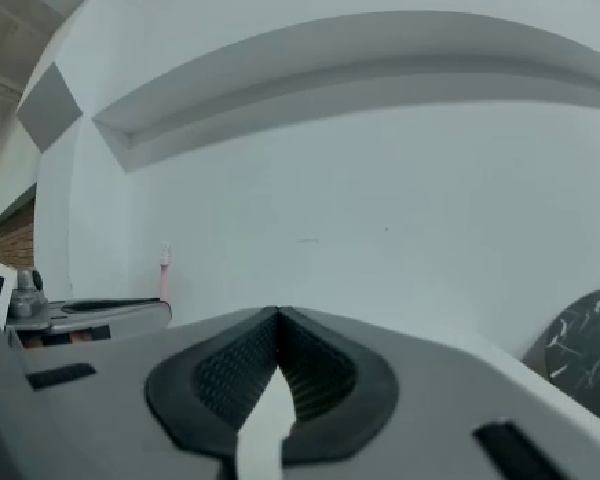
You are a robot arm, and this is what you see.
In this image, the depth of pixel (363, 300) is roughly 45.6cm.
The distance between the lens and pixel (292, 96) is 45.8cm.
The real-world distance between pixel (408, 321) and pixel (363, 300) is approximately 11.5cm.
